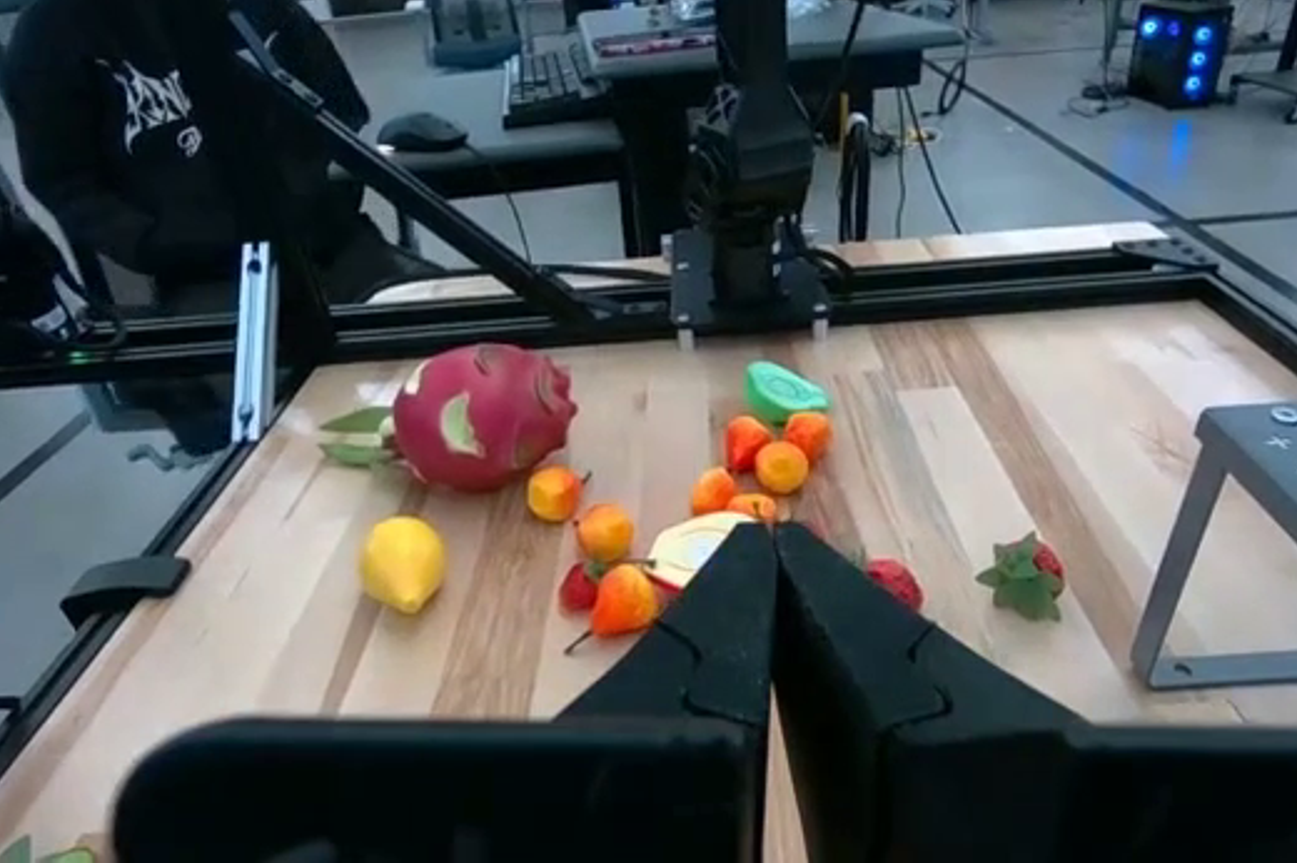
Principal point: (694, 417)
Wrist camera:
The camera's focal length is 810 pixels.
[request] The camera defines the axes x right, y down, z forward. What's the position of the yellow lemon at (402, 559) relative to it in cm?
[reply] [-14.7, 7.1, 40.8]
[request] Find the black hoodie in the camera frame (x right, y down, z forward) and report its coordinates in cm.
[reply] [-77.5, -32.7, 108.8]
